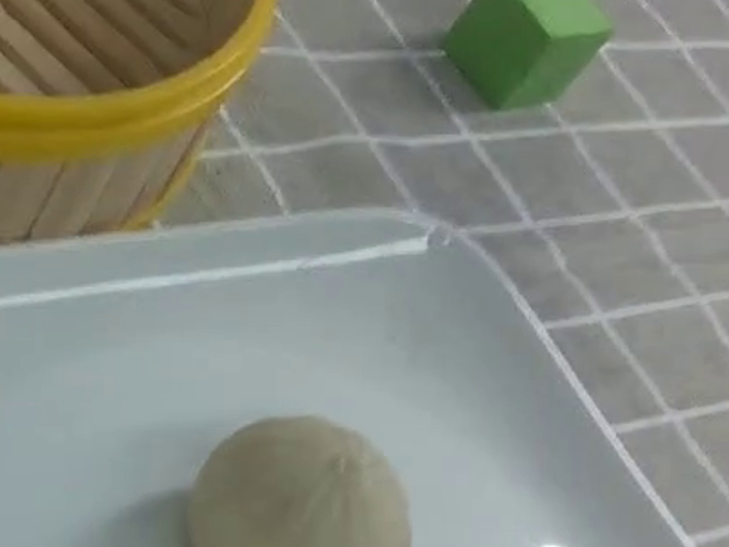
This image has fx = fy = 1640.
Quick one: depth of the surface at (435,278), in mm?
507 mm
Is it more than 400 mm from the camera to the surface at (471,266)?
Yes
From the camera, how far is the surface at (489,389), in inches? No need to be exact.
19 in
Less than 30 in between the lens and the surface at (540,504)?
Yes
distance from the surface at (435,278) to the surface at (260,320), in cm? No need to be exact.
8 cm
